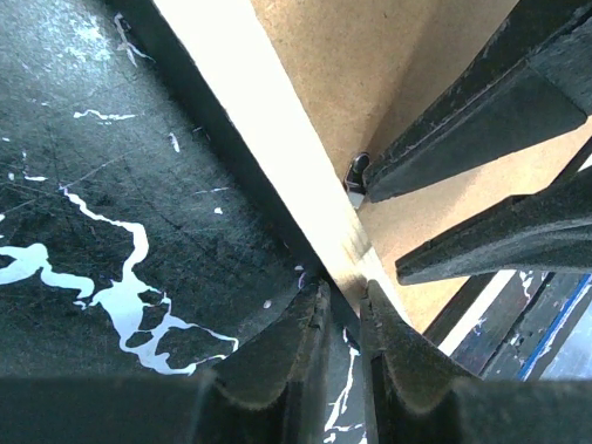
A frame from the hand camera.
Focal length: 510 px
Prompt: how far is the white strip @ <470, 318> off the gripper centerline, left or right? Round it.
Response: right: 6 cm

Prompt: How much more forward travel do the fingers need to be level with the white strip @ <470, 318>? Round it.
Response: ~3 cm

